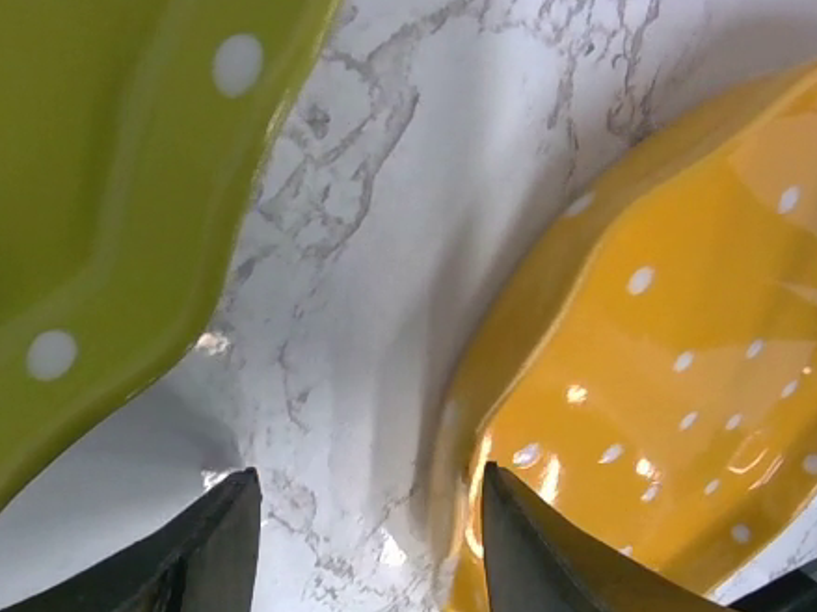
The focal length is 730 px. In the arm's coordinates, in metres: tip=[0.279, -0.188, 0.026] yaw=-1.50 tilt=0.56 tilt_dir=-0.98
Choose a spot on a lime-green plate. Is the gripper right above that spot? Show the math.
Lime-green plate: pixel (19, 136)
Going straight down, the gripper lands at: (329, 437)
Offset right in the image ≈ -0.047 m
Offset up in the image ≈ 0.075 m
Image right, in the arm's axes = (cos(yaw), sin(yaw)) = (cos(-1.50), sin(-1.50)) = (0.071, -0.997)
Image up, in the arm's axes = (-sin(yaw), cos(yaw)) = (0.997, 0.071)
Move = offset right × image right + offset up × image up = -0.047 × (0.071, -0.997) + 0.075 × (0.997, 0.071) = (0.071, 0.052) m
New position = tip + move = (0.279, -0.188) + (0.071, 0.052) = (0.350, -0.136) m
Distance to move = √(0.071² + 0.052²) = 0.088 m
Lined up (within 0.02 m)? 0.088 ≥ 0.02, so no
